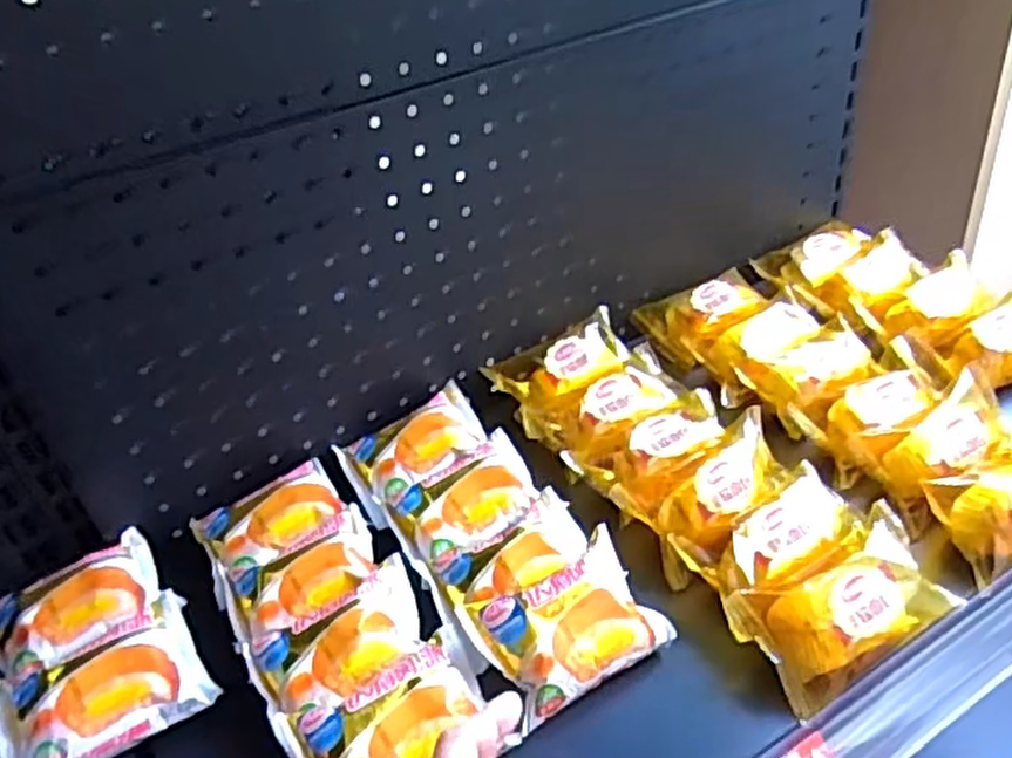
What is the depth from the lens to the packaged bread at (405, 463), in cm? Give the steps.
Edges: (357, 495), (481, 422)
Real size across the line of sight: about 10.1 cm
Size in the image = sqrt((481 - 357)^2 + (495 - 422)^2) = 144 px
Focal length: about 870 px
Distance = focal length * real size / size in the image = 870 * 10.1 / 144 = 61.0 cm
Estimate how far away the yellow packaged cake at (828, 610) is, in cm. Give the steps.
Edges: (739, 639), (898, 519)
Real size across the line of sight: about 11.1 cm
Size in the image = sqrt((898 - 739)^2 + (639 - 519)^2) = 199 px
Distance = focal length * real size / size in the image = 870 * 11.1 / 199 = 48.5 cm
